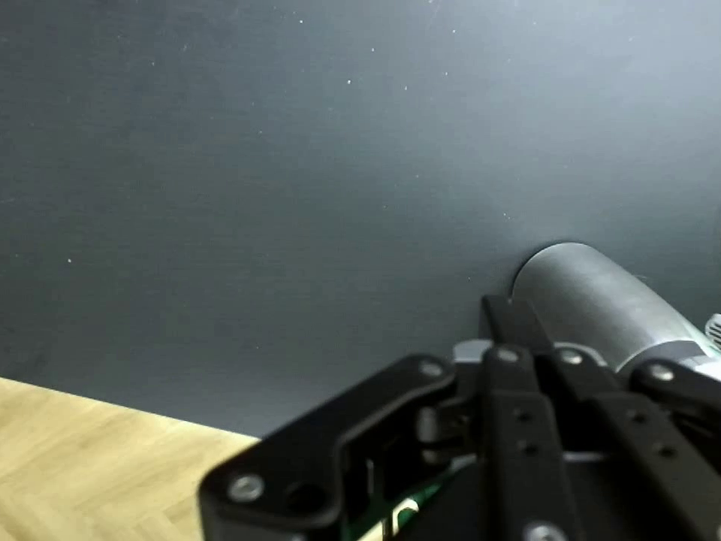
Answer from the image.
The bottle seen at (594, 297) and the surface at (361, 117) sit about 22.9 cm from each other.
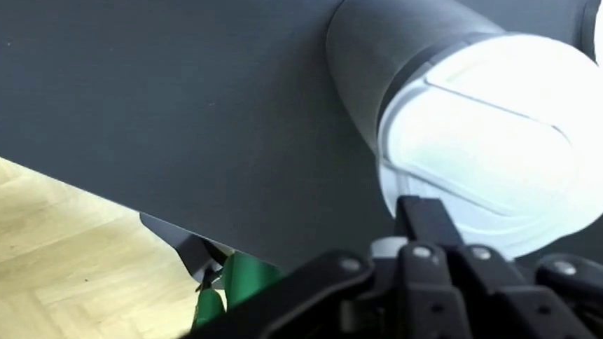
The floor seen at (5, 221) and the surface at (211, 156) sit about 109.7 cm from each other.
